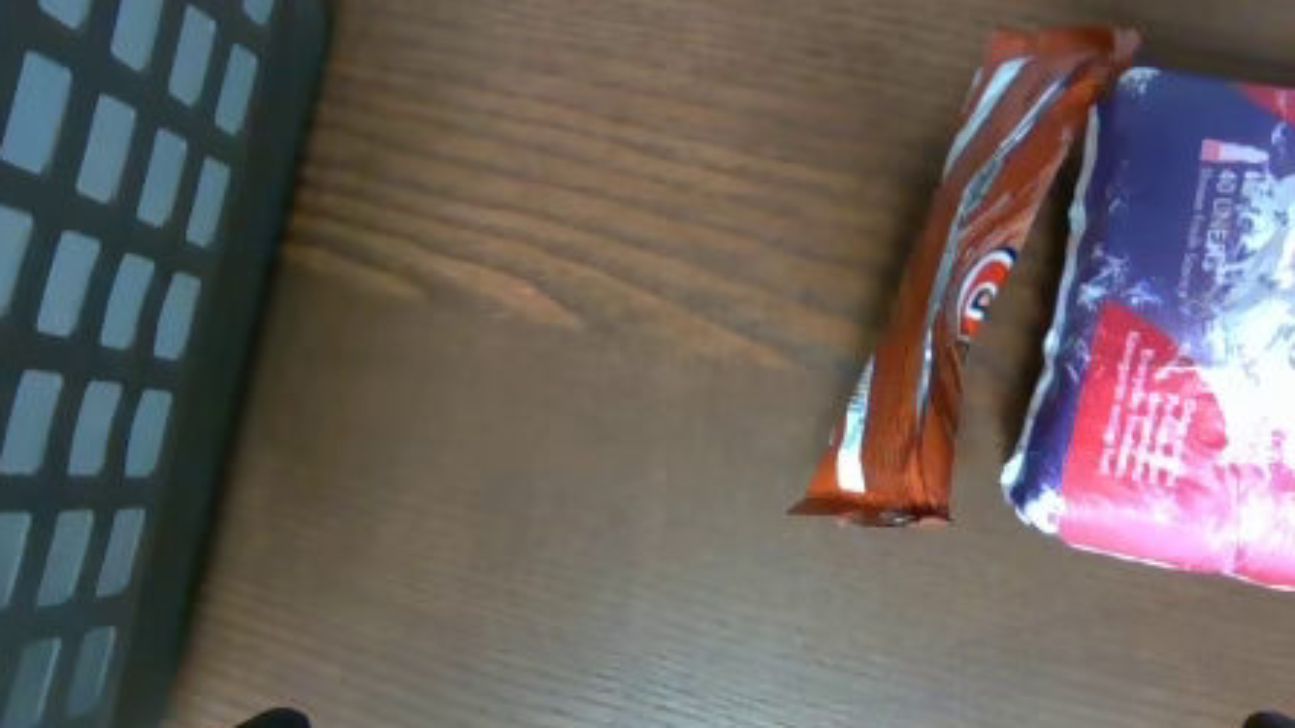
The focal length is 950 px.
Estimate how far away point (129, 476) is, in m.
0.282
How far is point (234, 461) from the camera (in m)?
0.341
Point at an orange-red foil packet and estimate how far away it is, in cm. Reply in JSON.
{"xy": [886, 470], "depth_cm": 26.8}
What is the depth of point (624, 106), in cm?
33.6
